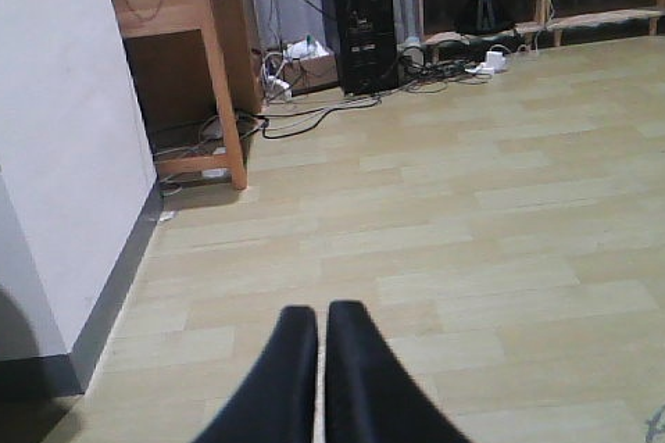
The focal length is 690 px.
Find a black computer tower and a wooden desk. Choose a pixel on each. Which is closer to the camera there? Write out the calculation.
Black computer tower: pixel (358, 14), depth: about 294.1 cm
Wooden desk: pixel (186, 0), depth: about 209.8 cm
Comparison: 209.8 < 294.1
Answer: wooden desk
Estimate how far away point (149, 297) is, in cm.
182.9
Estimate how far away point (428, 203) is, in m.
2.109
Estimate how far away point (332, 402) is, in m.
0.101
